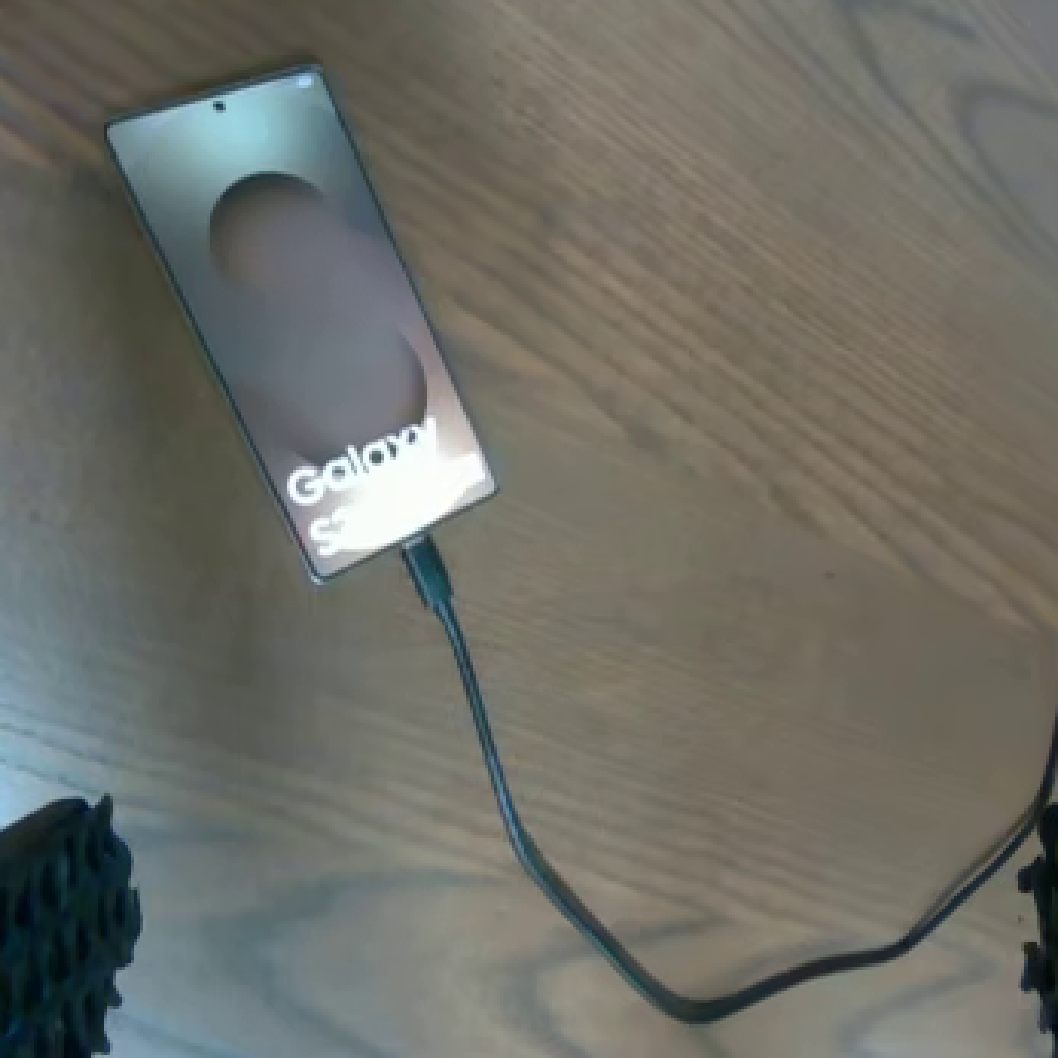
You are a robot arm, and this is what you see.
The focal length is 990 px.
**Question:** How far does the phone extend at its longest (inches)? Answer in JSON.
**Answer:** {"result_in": 6.3}

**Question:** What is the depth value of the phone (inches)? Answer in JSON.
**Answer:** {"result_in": 12.9}

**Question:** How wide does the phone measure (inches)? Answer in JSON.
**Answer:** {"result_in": 2.9}

